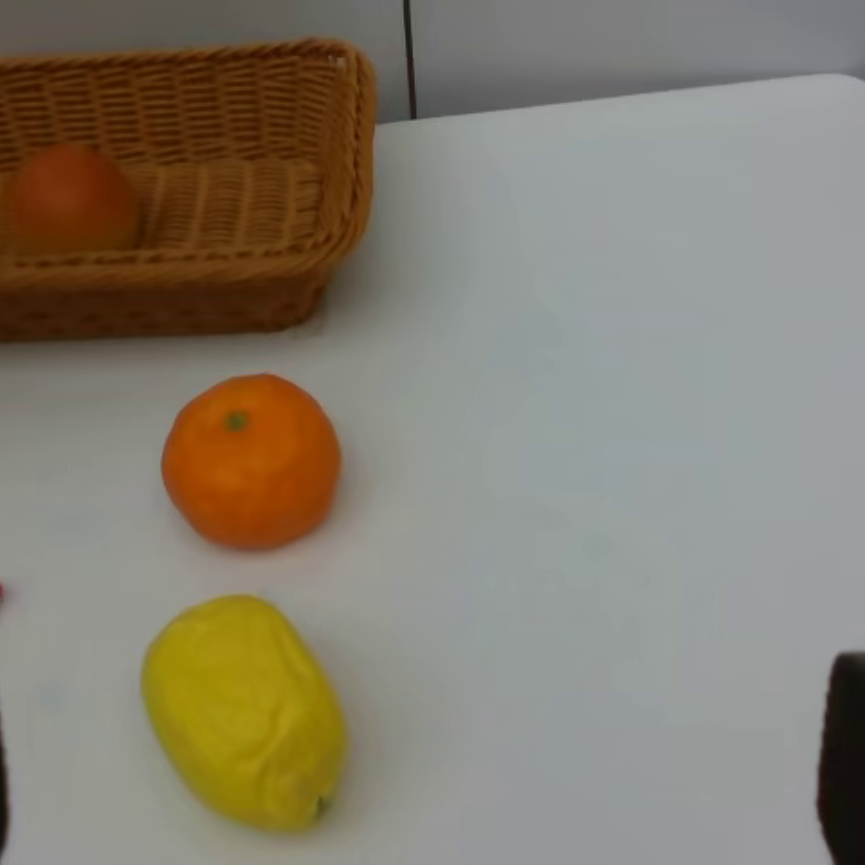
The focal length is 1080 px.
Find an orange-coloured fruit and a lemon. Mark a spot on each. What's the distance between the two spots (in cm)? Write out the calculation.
Orange-coloured fruit: pixel (249, 467), depth ≈ 41.5 cm
Lemon: pixel (242, 703), depth ≈ 34.7 cm
Gap across the image ≈ 7.4 cm
Depth gap = 41.5 - 34.7 = 6.8 cm
Straight-line distance = √(gap across the image² + depth gap²) = √(7.4² + 6.8²) = 10.0 cm
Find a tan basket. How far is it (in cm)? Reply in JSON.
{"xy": [242, 145], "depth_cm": 64.0}
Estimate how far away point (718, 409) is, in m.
0.49
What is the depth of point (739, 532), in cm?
44.0
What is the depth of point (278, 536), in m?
0.44
